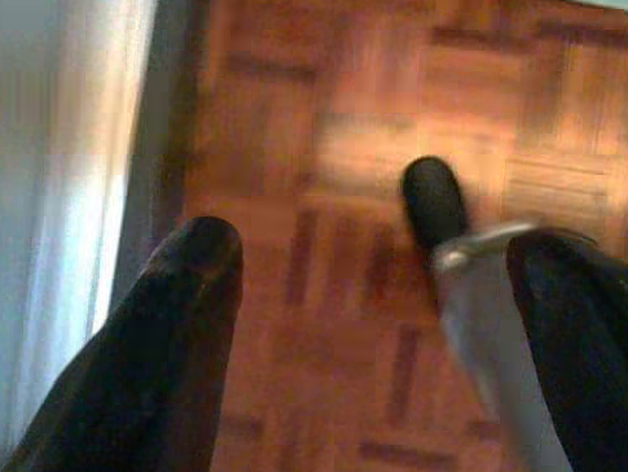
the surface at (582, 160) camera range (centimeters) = 62.0
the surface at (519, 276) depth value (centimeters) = 9.8
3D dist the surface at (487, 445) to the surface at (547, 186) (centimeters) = 33.3
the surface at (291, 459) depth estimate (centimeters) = 70.0
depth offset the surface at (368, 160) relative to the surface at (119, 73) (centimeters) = 11.8
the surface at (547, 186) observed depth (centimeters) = 62.6
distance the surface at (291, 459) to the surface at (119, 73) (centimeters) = 51.2
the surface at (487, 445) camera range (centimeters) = 66.6
